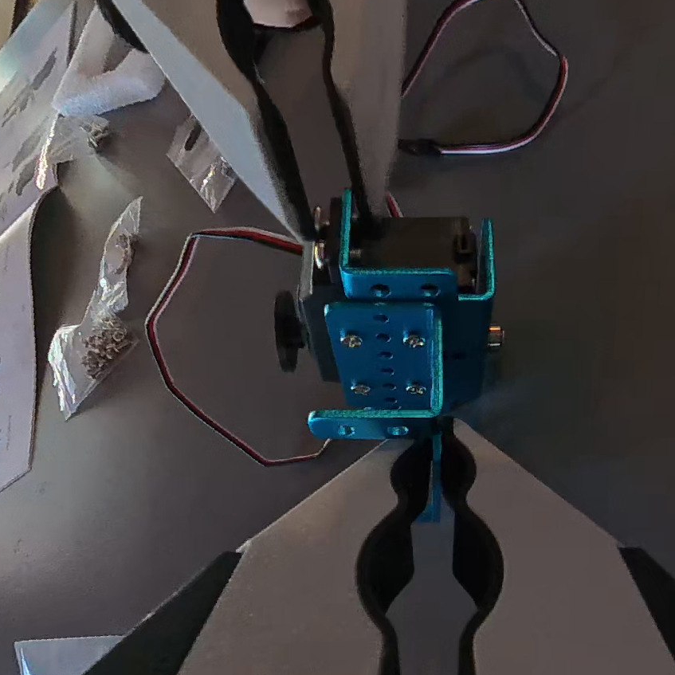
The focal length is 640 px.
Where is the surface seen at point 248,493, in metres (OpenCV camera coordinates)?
(-0.030, 0.056, 0.222)

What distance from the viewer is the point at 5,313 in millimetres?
422

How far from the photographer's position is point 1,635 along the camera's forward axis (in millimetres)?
293

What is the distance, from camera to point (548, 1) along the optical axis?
22.8cm

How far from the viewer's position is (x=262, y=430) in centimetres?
23.2

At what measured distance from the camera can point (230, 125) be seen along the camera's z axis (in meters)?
0.15

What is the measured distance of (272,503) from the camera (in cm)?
21.2

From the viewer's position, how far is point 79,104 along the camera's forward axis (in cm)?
46.9

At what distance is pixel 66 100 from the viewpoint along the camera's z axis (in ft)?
1.56

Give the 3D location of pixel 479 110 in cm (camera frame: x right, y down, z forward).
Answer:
(4.8, -6.9, 22.8)

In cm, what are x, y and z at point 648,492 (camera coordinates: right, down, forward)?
(6.9, 3.5, 13.1)

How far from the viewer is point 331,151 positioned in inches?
10.93

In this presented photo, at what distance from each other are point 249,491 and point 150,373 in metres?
0.10
